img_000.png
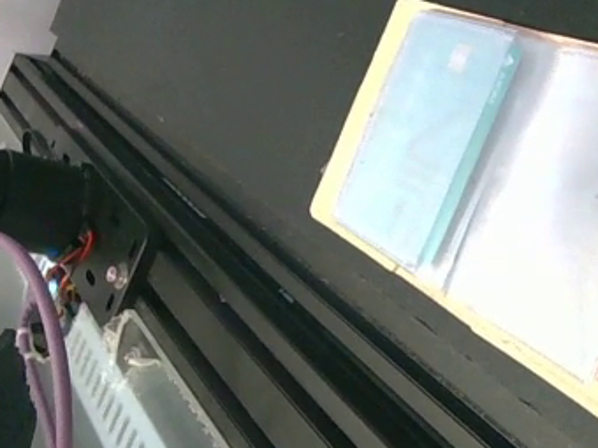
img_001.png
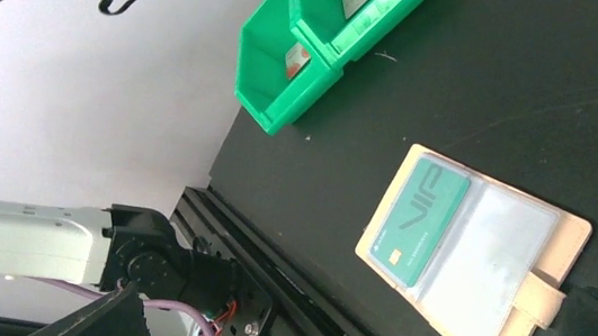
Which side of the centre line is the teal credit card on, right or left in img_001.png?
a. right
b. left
a.
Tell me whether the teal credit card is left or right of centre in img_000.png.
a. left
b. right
b.
